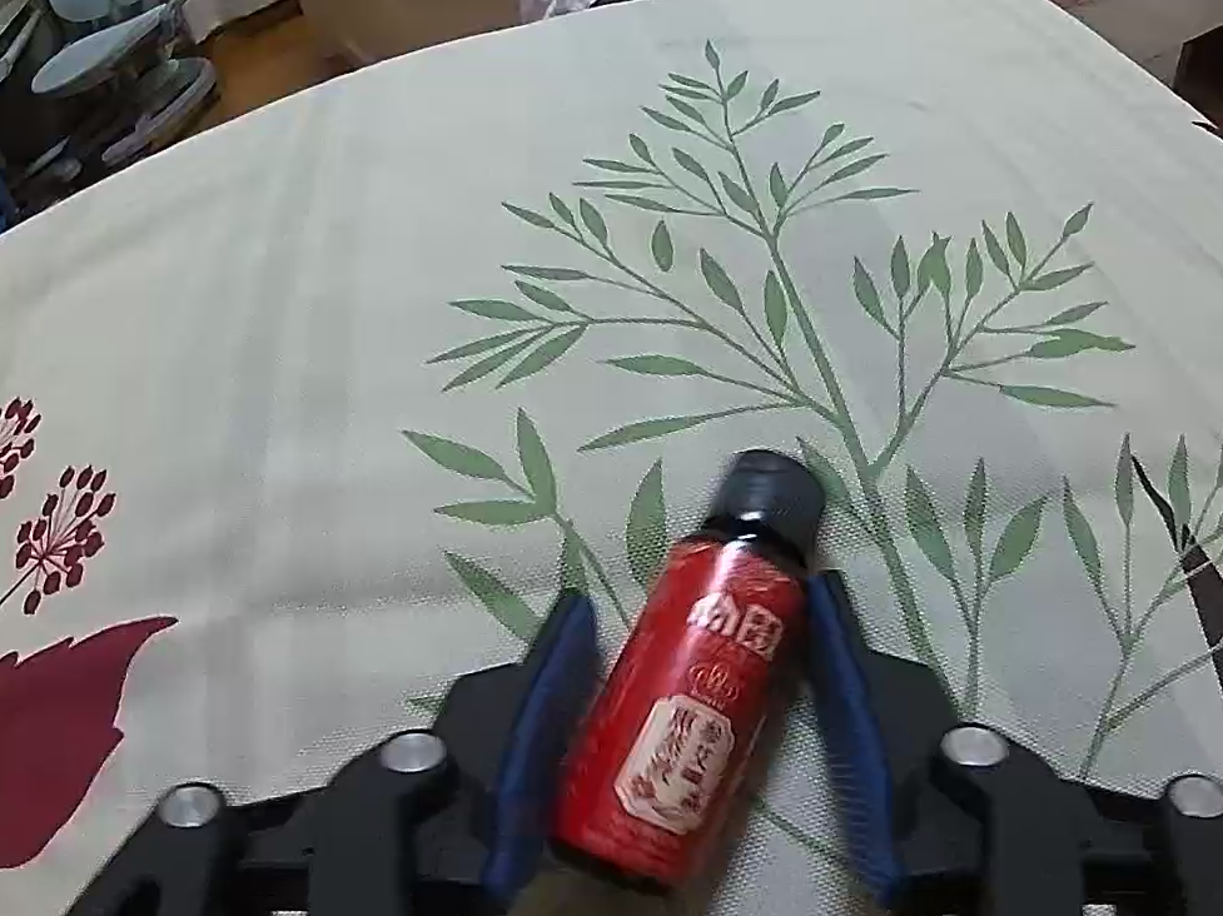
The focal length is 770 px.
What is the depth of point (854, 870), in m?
0.100
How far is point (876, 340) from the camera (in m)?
0.166
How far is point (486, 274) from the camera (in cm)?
18.9
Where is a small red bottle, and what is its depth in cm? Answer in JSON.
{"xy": [676, 718], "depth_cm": 9.8}
